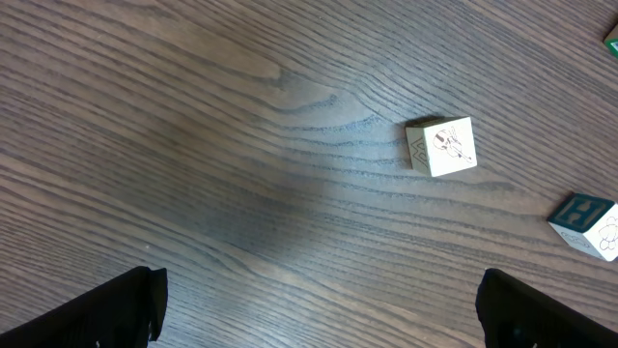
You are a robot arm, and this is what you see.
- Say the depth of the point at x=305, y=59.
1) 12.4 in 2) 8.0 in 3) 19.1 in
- 2
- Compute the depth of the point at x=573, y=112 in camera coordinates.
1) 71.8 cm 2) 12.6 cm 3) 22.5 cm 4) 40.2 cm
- 3
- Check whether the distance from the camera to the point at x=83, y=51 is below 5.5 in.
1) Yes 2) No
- 2
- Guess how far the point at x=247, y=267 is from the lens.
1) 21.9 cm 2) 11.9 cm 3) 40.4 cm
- 1
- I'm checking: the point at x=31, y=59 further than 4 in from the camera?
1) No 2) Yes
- 2
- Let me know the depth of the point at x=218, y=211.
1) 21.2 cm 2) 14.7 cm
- 1
